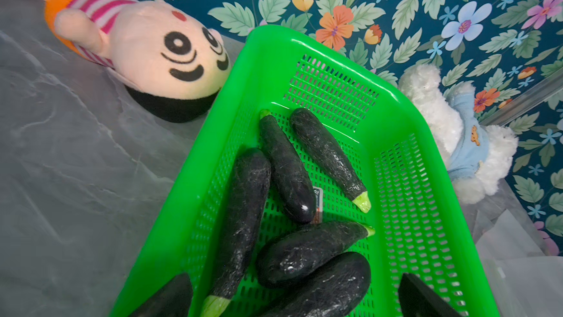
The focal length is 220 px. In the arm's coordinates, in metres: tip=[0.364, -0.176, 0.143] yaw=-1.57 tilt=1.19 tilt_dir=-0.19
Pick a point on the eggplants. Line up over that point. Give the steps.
Eggplants: pixel (302, 305)
Going straight down, the gripper lands at: (238, 315)
Offset right in the picture ≈ 0.041 m
Offset up in the picture ≈ 0.004 m
Picture right, in the arm's axes = (cos(yaw), sin(yaw)) = (cos(-1.57), sin(-1.57)) = (0.001, -1.000)
Picture up, in the arm's axes = (-sin(yaw), cos(yaw)) = (1.000, 0.001)
Move = offset right * picture right + offset up * picture up = 0.041 * (0.001, -1.000) + 0.004 * (1.000, 0.001) = (0.004, -0.041) m
Target = tip + move = (0.364, -0.176) + (0.004, -0.041) = (0.368, -0.217) m
Distance to move = sqrt(0.004^2 + (-0.041)^2) = 0.041 m
Lined up before moving (within 0.02 m)? 0.041 >= 0.02, so no
